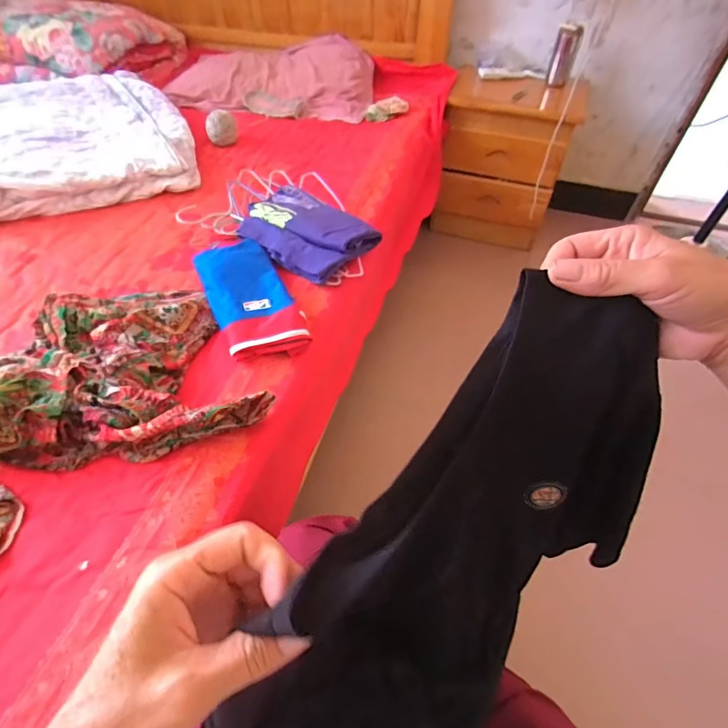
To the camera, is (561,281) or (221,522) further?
(221,522)

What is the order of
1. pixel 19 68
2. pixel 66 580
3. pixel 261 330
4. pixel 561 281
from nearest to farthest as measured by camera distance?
pixel 561 281 → pixel 66 580 → pixel 261 330 → pixel 19 68

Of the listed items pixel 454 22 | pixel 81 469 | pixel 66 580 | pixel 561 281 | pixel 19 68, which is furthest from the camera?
pixel 454 22

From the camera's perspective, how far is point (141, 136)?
105.7 cm

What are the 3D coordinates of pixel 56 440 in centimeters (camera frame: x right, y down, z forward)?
(-38.9, 9.7, 53.7)

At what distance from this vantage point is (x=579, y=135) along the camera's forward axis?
171.0cm

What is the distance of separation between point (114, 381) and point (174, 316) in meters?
0.150

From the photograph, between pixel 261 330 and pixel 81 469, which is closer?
pixel 81 469

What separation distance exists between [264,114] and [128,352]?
1.106 meters

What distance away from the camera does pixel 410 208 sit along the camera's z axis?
119.9 centimetres

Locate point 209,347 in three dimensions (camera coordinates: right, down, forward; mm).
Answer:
(-248, -27, 679)

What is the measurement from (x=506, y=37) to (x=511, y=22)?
4.6 centimetres

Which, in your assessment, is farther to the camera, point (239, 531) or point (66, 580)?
point (66, 580)

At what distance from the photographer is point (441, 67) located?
59.47 inches

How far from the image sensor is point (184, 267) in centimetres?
84.2

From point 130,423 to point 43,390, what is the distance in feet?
0.441

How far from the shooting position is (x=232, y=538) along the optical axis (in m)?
0.213

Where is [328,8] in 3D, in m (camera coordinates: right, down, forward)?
(-0.125, -1.271, 1.518)

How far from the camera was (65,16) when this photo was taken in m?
1.347

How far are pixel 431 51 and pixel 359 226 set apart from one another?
1078mm

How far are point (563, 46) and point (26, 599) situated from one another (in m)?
1.910

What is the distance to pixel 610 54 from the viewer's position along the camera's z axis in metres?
1.516

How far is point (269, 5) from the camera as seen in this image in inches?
61.30
